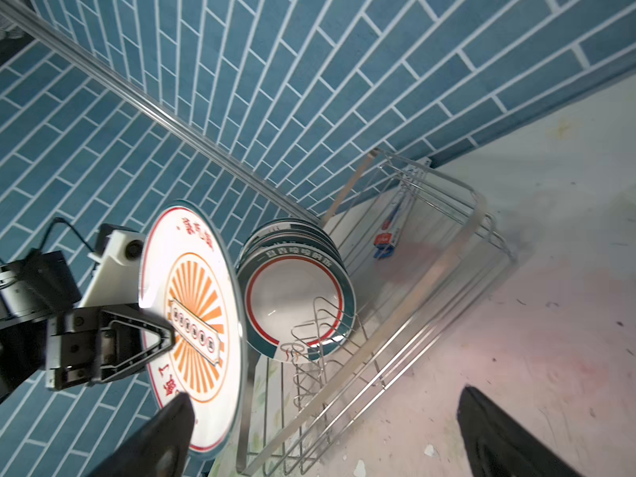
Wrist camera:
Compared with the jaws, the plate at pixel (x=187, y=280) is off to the left.
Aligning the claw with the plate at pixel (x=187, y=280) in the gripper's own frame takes 10.2 centimeters to the left and 2.6 centimeters down.
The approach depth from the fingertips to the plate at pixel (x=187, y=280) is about 11.4 centimeters.
